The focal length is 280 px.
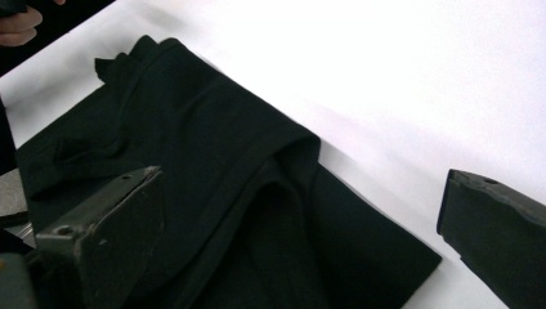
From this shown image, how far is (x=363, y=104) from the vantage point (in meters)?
0.214

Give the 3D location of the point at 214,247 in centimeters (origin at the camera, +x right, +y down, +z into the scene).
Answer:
(-3.8, 6.1, 18.1)

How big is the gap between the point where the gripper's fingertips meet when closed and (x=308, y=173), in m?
0.068

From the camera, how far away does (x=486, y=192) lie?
7.3cm

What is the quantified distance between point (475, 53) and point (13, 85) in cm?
58.5

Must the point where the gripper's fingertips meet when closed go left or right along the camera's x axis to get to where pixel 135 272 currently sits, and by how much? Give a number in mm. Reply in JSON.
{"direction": "left", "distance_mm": 44}

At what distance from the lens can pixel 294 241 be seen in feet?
0.524

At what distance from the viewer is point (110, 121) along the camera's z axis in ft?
0.961

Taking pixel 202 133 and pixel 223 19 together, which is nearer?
pixel 202 133

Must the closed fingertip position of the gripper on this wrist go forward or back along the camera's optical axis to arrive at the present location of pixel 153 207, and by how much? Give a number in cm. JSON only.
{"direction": "back", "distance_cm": 3.2}

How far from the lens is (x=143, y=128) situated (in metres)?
0.251

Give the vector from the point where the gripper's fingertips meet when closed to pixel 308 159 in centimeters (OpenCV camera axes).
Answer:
(1.4, -0.4, 6.8)

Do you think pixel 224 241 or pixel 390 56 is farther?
pixel 390 56

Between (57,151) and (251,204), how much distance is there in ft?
0.655

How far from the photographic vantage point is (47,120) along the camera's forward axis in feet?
1.114

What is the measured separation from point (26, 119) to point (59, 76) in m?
0.075

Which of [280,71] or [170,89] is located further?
[280,71]

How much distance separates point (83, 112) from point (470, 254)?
1.219 ft

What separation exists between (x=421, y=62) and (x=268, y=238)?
0.592 feet

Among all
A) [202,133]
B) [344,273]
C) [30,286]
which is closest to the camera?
[30,286]

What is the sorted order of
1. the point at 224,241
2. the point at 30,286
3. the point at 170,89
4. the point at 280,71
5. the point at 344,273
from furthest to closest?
the point at 280,71 → the point at 170,89 → the point at 224,241 → the point at 344,273 → the point at 30,286

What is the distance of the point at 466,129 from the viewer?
0.598ft

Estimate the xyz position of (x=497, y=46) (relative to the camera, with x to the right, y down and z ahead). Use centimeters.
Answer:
(16.9, -8.1, 20.8)

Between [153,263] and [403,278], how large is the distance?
15.7 centimetres

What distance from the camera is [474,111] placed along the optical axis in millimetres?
187

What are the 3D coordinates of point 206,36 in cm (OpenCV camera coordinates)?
(-7.8, -14.0, 33.1)

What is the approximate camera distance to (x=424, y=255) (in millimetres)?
146
